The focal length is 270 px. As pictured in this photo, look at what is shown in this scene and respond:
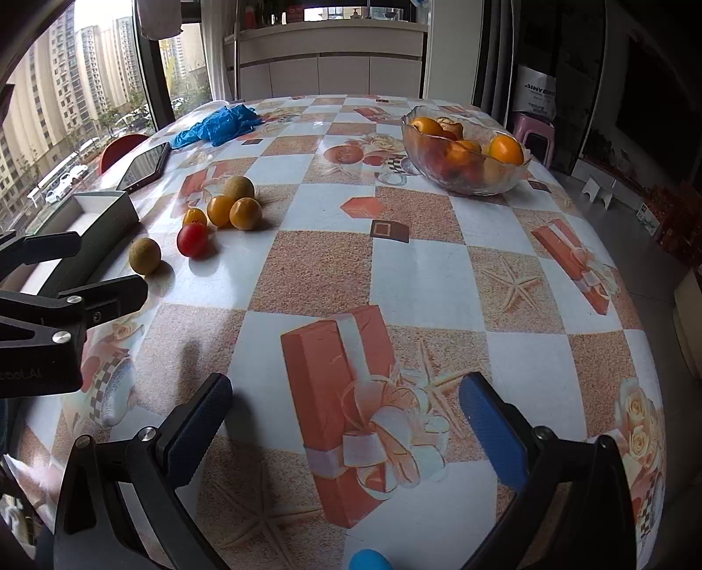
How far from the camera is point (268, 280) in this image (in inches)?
5.85

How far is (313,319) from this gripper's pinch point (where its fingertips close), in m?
0.032

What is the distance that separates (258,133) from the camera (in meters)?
0.312

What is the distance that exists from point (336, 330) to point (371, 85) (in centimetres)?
159.4

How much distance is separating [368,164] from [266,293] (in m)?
0.171

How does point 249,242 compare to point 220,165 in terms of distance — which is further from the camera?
point 220,165

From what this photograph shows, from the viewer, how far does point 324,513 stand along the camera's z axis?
0.080 meters

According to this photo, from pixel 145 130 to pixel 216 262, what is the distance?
246.0cm

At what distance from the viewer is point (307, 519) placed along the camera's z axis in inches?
3.08

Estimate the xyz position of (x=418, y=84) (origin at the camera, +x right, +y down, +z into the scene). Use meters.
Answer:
(0.412, -1.199, 1.105)

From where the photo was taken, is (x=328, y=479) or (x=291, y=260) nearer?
(x=328, y=479)

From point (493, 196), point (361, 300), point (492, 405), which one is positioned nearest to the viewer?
point (492, 405)

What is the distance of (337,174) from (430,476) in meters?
0.231

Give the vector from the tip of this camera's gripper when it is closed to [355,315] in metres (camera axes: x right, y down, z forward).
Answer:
(0.004, -0.029, 0.006)

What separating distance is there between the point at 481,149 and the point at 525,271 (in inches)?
6.08

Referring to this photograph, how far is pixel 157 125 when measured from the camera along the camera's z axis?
0.913 m

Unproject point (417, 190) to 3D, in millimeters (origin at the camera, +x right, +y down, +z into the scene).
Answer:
(62, -92, 209)

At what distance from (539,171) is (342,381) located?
1.123 feet

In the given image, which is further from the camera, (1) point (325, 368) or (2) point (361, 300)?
(2) point (361, 300)

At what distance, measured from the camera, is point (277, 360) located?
4.72 inches

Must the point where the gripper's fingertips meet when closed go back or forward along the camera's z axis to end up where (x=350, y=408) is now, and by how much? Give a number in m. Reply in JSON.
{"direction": "back", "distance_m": 0.022}

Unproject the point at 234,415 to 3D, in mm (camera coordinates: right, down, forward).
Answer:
(-48, 51, 103)

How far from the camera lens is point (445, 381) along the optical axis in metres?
0.113

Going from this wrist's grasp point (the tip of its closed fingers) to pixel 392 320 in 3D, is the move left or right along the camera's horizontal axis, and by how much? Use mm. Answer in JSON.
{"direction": "right", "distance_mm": 23}

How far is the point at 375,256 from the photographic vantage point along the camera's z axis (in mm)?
160

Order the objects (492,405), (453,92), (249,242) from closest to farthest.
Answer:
(492,405) → (249,242) → (453,92)

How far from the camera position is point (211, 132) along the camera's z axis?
0.289m
